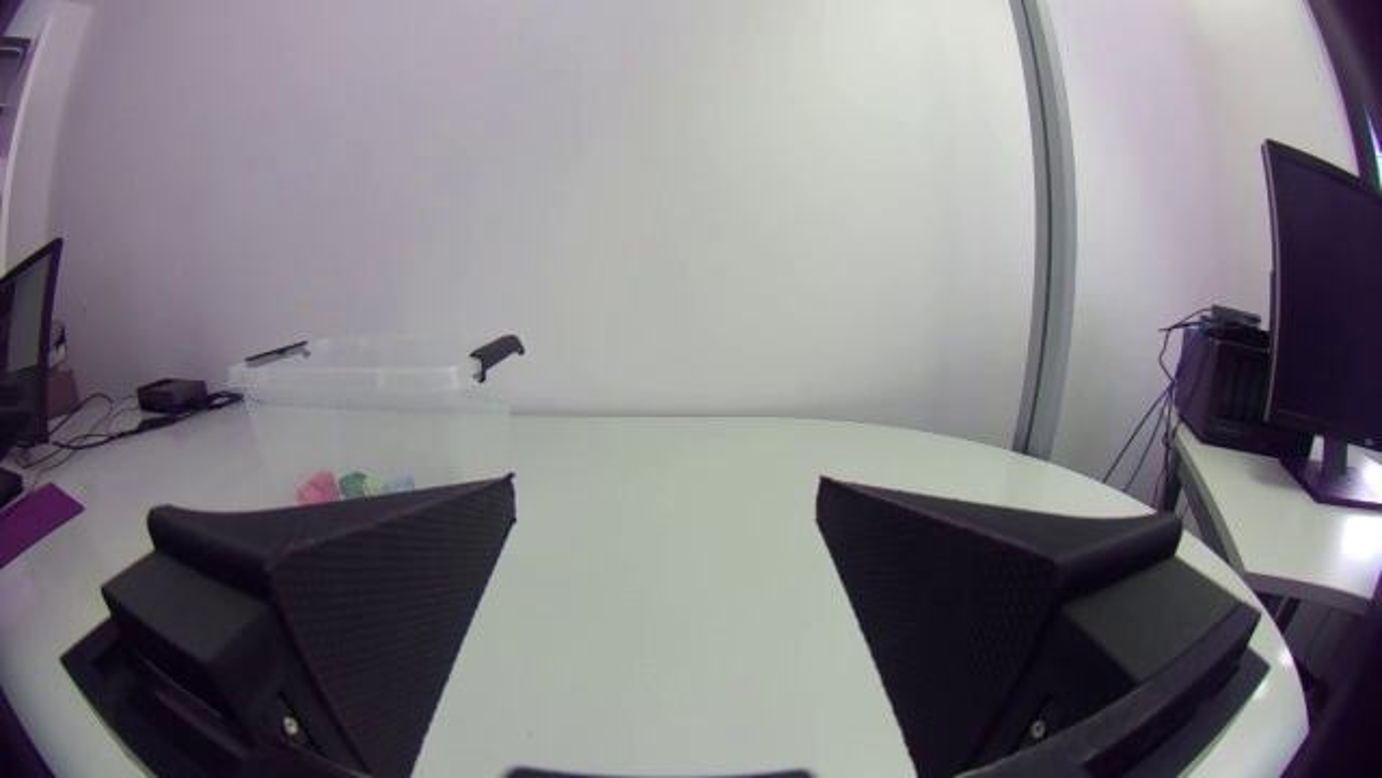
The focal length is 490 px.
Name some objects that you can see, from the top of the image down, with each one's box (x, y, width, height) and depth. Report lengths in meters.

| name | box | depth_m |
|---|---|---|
| clear plastic storage box | [229, 335, 294, 169] | 0.343 |
| pink object | [296, 471, 43, 35] | 0.376 |
| green object | [339, 471, 28, 28] | 0.371 |

